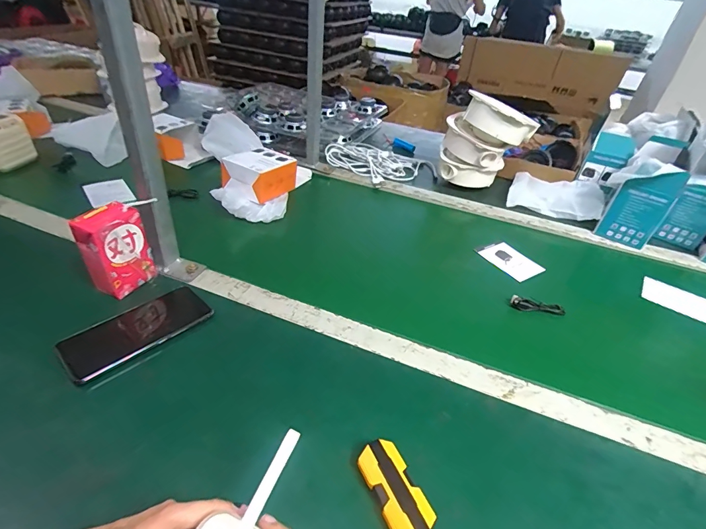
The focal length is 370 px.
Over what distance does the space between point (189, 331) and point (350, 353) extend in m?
0.200

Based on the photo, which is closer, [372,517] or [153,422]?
[372,517]

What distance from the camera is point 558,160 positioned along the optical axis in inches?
38.33

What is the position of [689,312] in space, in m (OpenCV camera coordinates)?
(0.537, 0.076, 0.597)

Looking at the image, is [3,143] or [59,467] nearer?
[59,467]

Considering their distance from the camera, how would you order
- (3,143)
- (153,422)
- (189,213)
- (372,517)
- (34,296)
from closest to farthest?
(372,517), (153,422), (34,296), (189,213), (3,143)

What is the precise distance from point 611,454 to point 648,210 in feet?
1.656

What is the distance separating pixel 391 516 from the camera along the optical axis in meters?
0.303

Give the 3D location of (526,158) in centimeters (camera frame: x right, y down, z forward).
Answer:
(43.2, -26.4, 93.2)

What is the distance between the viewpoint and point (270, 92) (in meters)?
1.265

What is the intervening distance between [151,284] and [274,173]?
309 millimetres

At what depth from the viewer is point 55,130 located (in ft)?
2.947

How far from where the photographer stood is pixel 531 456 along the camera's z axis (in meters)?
0.364

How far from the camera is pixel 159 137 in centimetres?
82.8

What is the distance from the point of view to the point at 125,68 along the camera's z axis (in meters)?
0.371

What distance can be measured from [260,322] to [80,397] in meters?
0.199

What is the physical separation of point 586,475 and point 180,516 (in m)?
0.356

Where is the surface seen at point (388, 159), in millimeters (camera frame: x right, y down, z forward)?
(87, -258, 923)

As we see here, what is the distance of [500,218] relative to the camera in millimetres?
775

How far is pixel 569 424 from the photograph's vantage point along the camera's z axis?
0.401m

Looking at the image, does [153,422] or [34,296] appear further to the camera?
[34,296]

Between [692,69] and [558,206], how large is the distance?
2037 millimetres

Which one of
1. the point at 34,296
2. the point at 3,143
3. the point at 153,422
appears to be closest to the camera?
the point at 153,422
